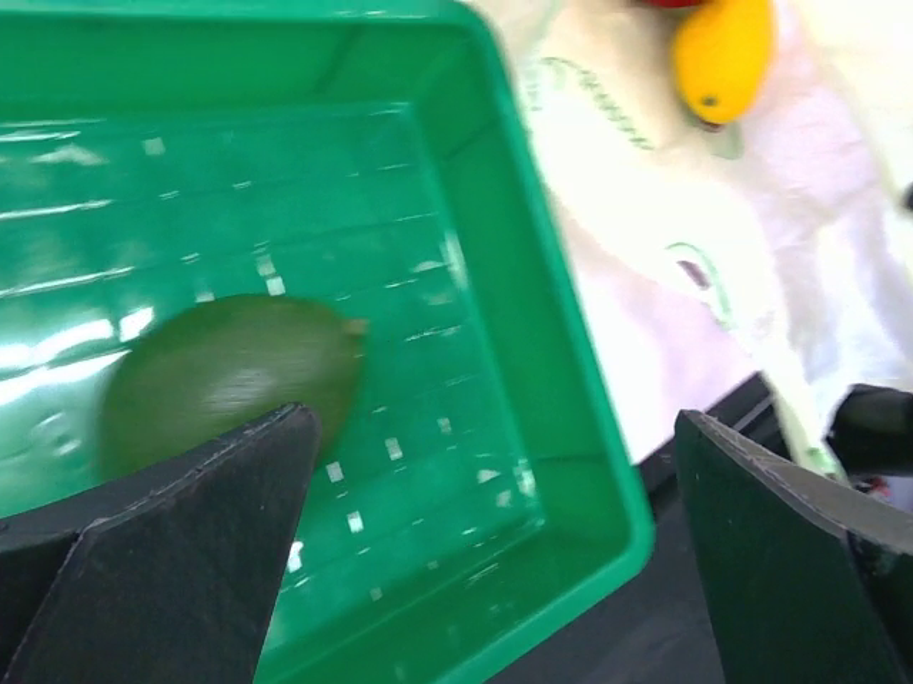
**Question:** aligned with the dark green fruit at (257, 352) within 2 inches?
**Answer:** No

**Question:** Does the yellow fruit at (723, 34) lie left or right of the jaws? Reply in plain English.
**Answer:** Right.

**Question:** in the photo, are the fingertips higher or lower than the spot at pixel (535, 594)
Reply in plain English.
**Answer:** In the photo, the fingertips appear higher than the spot at pixel (535, 594).

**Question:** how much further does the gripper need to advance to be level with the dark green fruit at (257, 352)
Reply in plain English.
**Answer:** Roughly 1.5 inches.

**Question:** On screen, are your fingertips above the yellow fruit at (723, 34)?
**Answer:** No.

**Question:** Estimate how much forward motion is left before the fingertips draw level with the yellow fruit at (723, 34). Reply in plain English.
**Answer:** 12.1 inches forward.

